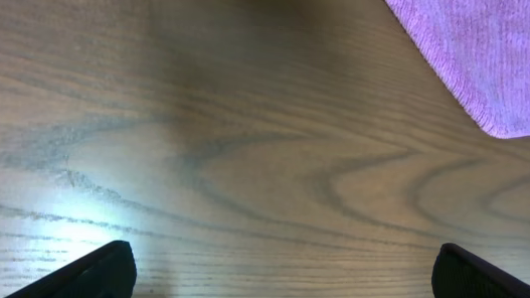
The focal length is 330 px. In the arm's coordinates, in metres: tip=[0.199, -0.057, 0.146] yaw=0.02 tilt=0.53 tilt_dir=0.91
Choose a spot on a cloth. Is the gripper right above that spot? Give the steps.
Cloth: pixel (494, 16)
Spot straight below the gripper: (204, 178)
Gap right in the image ~ 0.281 m
Gap up in the image ~ 0.151 m
Image right, in the arm's axes = (cos(yaw), sin(yaw)) = (cos(0.02), sin(0.02)) = (1.000, 0.020)
Image up, in the arm's axes = (-sin(yaw), cos(yaw)) = (-0.020, 1.000)
Move = gap right * image right + gap up * image up = 0.281 * (1.000, 0.020) + 0.151 * (-0.020, 1.000) = (0.278, 0.157) m
Target = tip + move = (0.199, -0.057) + (0.278, 0.157) = (0.477, 0.100) m
Length of the move = sqrt(0.278**2 + 0.157**2) = 0.319 m
Lined up (within 0.02 m)? 0.319 >= 0.02, so no
